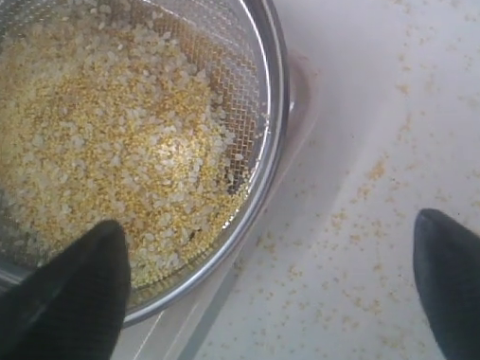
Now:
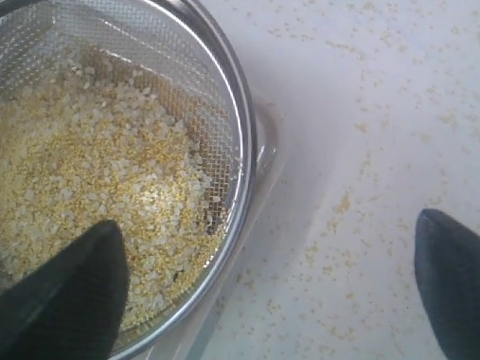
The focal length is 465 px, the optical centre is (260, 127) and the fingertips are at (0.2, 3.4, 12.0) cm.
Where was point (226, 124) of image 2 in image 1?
[253, 76]
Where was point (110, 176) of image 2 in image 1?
[125, 126]
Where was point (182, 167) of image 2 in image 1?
[203, 120]
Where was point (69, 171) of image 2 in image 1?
[81, 118]
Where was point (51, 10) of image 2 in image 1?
out of view
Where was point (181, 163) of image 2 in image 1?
[202, 116]
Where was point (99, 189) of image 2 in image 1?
[113, 138]
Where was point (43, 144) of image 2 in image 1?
[53, 86]
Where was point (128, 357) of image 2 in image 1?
[140, 319]
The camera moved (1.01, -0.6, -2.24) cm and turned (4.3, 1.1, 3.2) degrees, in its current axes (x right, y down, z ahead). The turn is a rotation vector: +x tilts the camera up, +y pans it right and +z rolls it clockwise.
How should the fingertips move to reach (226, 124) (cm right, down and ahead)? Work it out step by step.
In image 1: (253, 76)
Lens distortion: small
With the camera's turn undone = (253, 76) rotated by (-4.3, -1.1, -3.2) degrees = (242, 112)
Parallax in x = 242 - 226 = 16 px
Pixels from centre = 242 - 260 = -18 px
Depth = (focal length * move right - pixels from centre * move ahead) / parallax = (465 * 1.01 - (-18) * (-2.24)) / 16 = (469.65 - 40.32) / 16 = 429.33 / 16 = 26.8 cm
Right of the camera = (x - centre x) * depth / focal length = (226 - 260) * 26.8 / 465 = -2.0 cm
Down from the camera = (y - centre y) * depth / focal length = (124 - 127) * 26.8 / 465 = -0.2 cm
From the fingertips = (right, down, depth) - fingertips = (-2.0, -0.2, 26.8) - (0.2, 3.4, 12.0) = (-2.2, -3.6, 14.8) cm
Would the fingertips close on that exact spot? no
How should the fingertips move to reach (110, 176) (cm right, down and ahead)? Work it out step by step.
In image 1: (125, 126)
Lens distortion: small
With the camera's turn undone = (125, 126) rotated by (-4.3, -1.1, -3.2) degrees = (116, 169)
Parallax in y = 169 - 176 = -7 px, too small to triangulate
Depth by eye ≈ 25.0 cm
Right of the camera = (x - centre x) * depth / focal length = (110 - 260) * 25.0 / 465 = -8.1 cm
Down from the camera = (y - centre y) * depth / focal length = (176 - 127) * 25.0 / 465 = 2.6 cm
From the fingertips = (right, down, depth) - fingertips = (-8.1, 2.6, 25.0) - (0.2, 3.4, 12.0) = (-8.3, -0.8, 13.0) cm
Would the fingertips close on that exact spot? no
